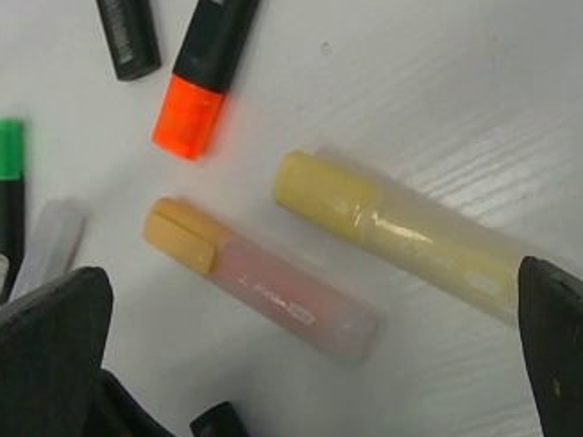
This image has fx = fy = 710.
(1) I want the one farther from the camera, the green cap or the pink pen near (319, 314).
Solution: green cap
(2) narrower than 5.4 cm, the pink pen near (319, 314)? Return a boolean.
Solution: true
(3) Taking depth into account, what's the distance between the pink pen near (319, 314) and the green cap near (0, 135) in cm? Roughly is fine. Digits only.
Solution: 21
